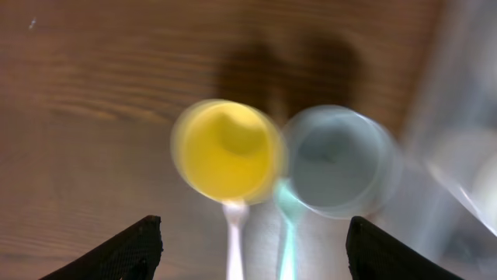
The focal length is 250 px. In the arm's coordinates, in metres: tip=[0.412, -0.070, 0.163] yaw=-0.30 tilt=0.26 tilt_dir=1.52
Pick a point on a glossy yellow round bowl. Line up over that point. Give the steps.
Glossy yellow round bowl: pixel (242, 171)
Spot straight below the gripper: (260, 140)
Error right in the picture ≈ -0.013 m
Error up in the picture ≈ -0.018 m
Picture right, in the arm's axes = (cos(yaw), sin(yaw)) = (cos(-0.30), sin(-0.30)) = (0.955, -0.296)
Picture up, in the arm's axes = (-sin(yaw), cos(yaw)) = (0.296, 0.955)
Move = error right × picture right + error up × picture up = -0.013 × (0.955, -0.296) + (-0.018) × (0.296, 0.955) = (-0.018, -0.013) m
New position = tip + move = (0.412, -0.070) + (-0.018, -0.013) = (0.394, -0.083) m
Length of the move = √((-0.018)² + (-0.013)²) = 0.022 m
Lined up before moving (within 0.02 m)? 0.022 ≥ 0.02, so no
